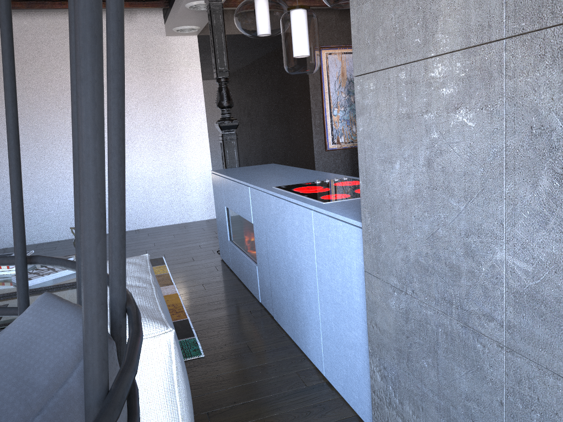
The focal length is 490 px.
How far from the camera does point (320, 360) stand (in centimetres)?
234

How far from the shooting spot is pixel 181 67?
629 centimetres

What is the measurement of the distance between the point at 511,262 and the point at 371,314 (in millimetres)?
745

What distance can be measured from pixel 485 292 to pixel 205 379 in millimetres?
1656

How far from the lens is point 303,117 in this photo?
727 cm

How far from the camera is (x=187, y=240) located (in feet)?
18.1

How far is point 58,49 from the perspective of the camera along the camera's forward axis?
19.1ft

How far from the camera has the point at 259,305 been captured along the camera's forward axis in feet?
10.9

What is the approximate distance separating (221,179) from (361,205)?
250cm

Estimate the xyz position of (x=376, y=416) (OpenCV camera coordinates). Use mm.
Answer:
(351, 751, 1807)

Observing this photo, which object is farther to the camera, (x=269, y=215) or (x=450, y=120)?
(x=269, y=215)

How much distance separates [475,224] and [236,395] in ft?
4.98

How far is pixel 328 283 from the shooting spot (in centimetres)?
211

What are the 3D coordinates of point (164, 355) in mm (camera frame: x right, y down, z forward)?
(-340, 410, 1411)

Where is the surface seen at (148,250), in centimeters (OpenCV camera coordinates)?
(-141, 39, 518)

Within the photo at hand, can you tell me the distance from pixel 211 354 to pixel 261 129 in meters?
7.18

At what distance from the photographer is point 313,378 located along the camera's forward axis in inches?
92.0

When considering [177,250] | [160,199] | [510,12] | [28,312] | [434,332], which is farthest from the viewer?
[160,199]

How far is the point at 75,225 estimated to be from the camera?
46 centimetres

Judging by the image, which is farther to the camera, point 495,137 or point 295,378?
point 295,378

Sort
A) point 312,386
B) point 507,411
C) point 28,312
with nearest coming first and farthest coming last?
1. point 28,312
2. point 507,411
3. point 312,386

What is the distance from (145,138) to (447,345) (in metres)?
5.59

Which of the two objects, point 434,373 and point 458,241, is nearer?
point 458,241
